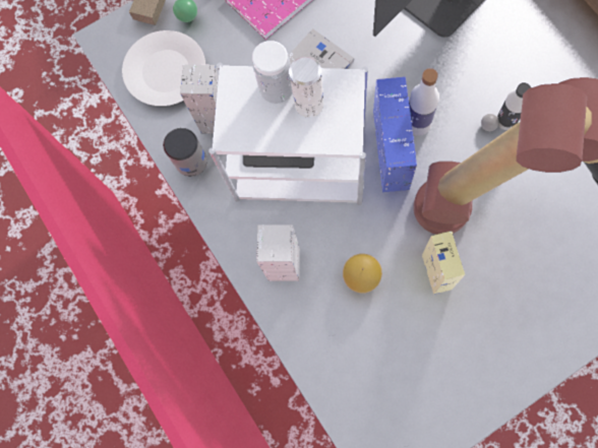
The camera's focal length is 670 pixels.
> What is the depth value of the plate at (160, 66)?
Approximately 1.60 m.
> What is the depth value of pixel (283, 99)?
Approximately 1.23 m.
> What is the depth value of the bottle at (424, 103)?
Approximately 1.37 m.
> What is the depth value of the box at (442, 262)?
Approximately 1.27 m.
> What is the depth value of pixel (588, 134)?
Approximately 1.00 m.
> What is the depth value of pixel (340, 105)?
Approximately 1.23 m.
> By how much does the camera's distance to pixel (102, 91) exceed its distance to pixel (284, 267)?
Approximately 1.26 m.
